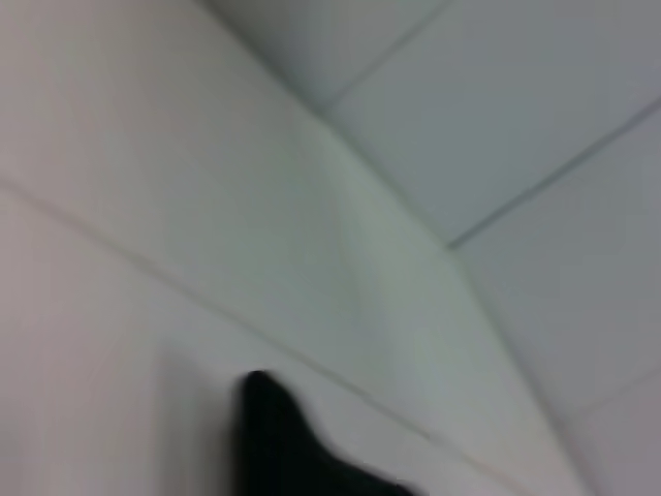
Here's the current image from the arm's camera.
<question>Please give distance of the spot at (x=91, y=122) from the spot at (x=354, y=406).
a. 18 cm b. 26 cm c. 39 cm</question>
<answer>b. 26 cm</answer>
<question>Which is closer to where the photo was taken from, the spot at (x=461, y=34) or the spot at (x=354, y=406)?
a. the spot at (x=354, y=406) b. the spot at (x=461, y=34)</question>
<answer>a. the spot at (x=354, y=406)</answer>
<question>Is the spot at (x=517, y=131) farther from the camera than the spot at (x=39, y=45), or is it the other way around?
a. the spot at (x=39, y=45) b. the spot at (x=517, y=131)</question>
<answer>b. the spot at (x=517, y=131)</answer>
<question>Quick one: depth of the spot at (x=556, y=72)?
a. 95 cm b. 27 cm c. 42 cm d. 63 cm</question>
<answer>a. 95 cm</answer>
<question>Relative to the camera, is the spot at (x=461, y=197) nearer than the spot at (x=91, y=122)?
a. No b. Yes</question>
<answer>a. No</answer>
